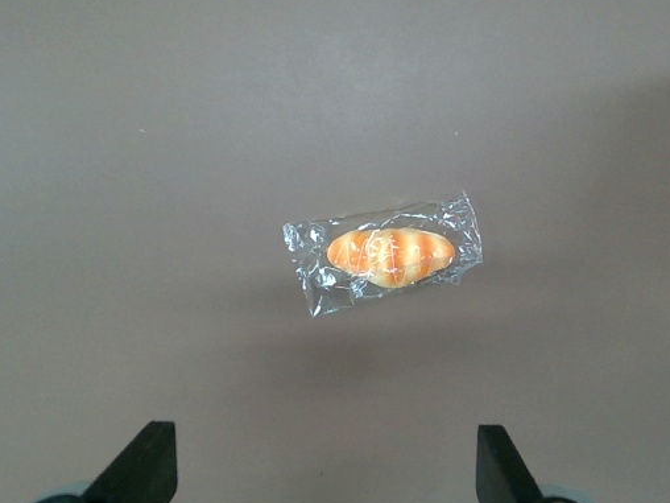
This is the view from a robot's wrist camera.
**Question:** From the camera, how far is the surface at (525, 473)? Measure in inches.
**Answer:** Looks like 4.7in.

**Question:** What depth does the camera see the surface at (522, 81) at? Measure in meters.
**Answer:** Depth: 0.490m.

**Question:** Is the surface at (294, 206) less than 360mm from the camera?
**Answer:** No.

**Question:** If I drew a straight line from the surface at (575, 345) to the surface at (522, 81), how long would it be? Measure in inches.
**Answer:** Somewhere around 11.1in.

